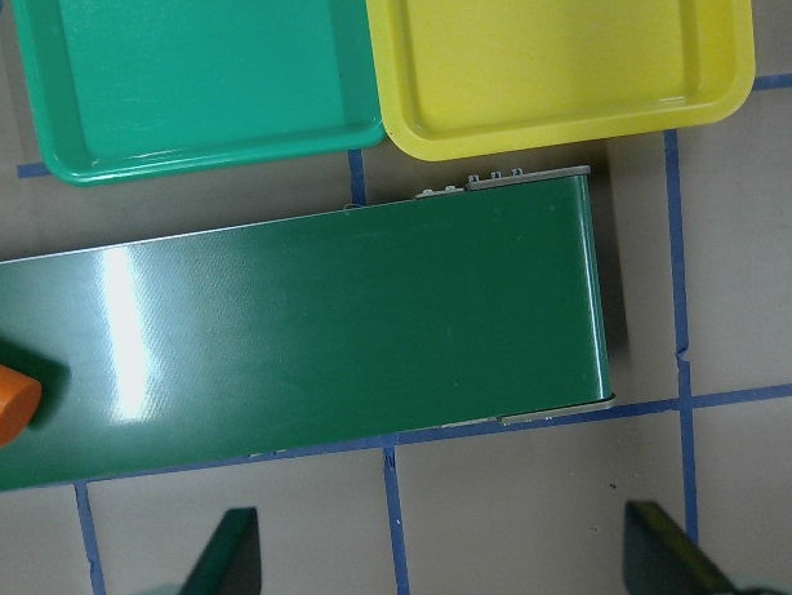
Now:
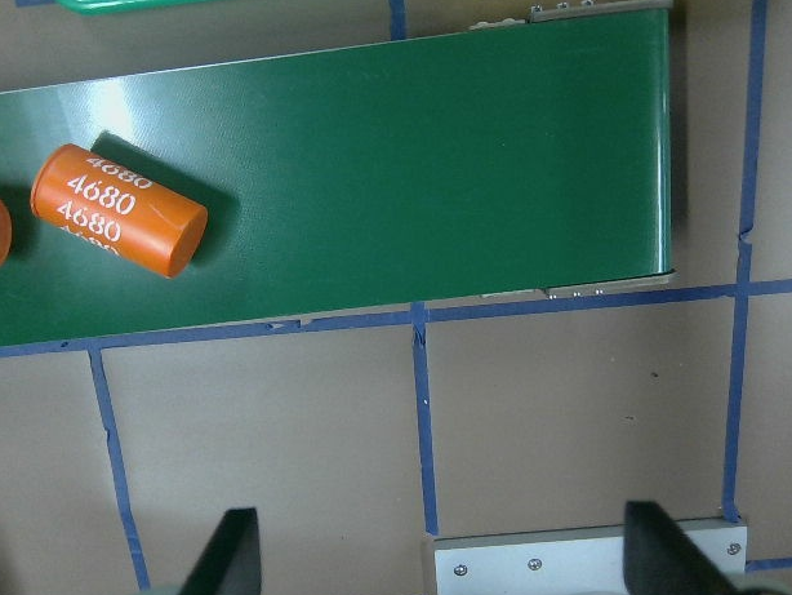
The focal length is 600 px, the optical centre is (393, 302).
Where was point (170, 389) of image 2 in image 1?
[153, 519]
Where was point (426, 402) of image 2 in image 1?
[398, 522]
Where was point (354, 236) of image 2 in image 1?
[322, 378]
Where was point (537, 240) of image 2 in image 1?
[488, 375]
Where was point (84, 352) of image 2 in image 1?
[71, 487]
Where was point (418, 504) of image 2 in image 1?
out of view
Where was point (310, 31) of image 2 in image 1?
[281, 192]
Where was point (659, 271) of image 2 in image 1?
[601, 398]
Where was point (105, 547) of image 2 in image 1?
out of view
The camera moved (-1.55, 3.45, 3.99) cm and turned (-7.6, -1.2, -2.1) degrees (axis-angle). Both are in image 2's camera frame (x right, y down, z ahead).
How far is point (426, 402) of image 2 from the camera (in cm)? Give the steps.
Match in image 1: (398, 522)
Lens distortion: small
With the camera's turn undone = (398, 522) rotated by (7.6, 1.2, 2.1) degrees = (404, 436)
Disparity in y = 436 - 402 = 34 px
Pixels from centre = 436 - 302 = 134 px
Depth = (focal length * move down - pixels from centre * move ahead) / disparity = (600 * 3.45 - 134 * 3.99) / 34 = (2070 - 534.66) / 34 = 1535.34 / 34 = 45.2 cm
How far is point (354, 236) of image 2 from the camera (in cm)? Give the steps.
Match in image 1: (322, 378)
Lens distortion: small
With the camera's turn undone = (322, 378) rotated by (7.6, 1.2, 2.1) degrees = (334, 296)
Disparity in y = 296 - 236 = 60 px
Pixels from centre = 296 - 302 = -6 px
Depth = (focal length * move down - pixels from centre * move ahead) / disparity = (600 * 3.45 - (-6) * 3.99) / 60 = (2070 - (-23.94)) / 60 = 2093.94 / 60 = 34.9 cm
